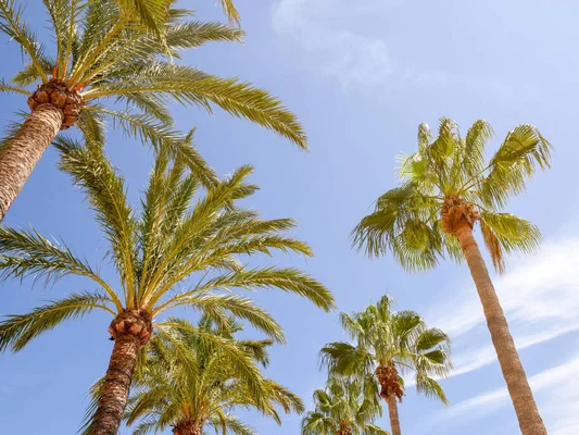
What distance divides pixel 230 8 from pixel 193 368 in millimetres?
8269

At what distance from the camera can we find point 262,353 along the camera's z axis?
1889 centimetres

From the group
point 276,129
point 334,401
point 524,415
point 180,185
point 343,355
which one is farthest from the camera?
point 334,401

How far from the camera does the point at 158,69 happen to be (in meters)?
9.69

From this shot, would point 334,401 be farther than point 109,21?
Yes

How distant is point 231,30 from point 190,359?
24.6ft

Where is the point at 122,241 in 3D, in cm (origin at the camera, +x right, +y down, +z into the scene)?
(-324, 47, 956)

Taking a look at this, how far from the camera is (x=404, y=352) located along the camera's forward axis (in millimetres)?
18129

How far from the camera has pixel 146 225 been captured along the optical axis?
10036mm

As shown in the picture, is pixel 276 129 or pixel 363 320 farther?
pixel 363 320

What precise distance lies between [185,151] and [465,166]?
20.6 ft

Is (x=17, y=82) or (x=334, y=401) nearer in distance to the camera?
(x=17, y=82)

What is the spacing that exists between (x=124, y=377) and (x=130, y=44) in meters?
5.87

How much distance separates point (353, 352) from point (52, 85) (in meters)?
14.4

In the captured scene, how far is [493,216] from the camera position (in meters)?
11.4

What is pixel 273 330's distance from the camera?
11406mm

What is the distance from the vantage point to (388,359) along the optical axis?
60.6 ft

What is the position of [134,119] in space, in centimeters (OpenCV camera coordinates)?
(-316, -200, 1004)

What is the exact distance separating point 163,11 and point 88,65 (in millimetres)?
2476

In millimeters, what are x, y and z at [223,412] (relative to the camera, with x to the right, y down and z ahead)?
(-2442, 7186, 18200)

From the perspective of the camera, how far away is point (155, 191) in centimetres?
1024

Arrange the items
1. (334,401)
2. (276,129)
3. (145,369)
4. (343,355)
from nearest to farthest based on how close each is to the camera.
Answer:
(276,129) < (145,369) < (343,355) < (334,401)

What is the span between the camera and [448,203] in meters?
10.9
